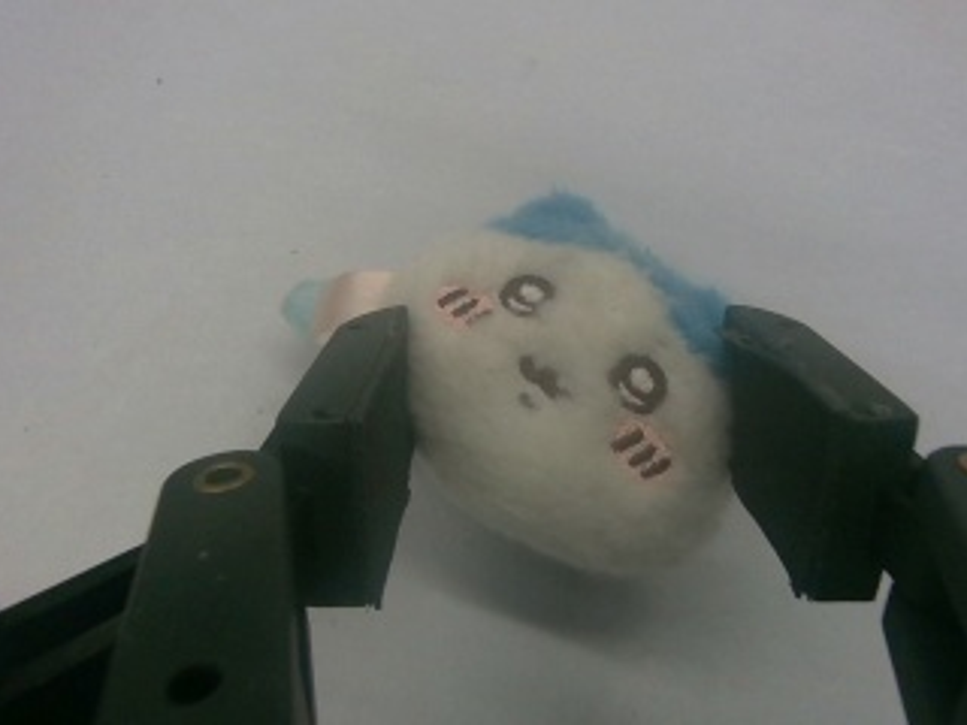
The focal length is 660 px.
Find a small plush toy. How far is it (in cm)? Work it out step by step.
Position in the image: (566, 412)
Opposite edges: (444, 242), (706, 534)
Apparent size = sqrt((706 - 444)^2 + (534 - 242)^2) = 392 px
Physical size: about 5.8 cm
Depth = focal length * physical size / apparent size = 660 * 5.8 / 392 = 9.8 cm
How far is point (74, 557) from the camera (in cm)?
12.3
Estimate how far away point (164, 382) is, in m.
0.14
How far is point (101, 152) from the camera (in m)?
0.16
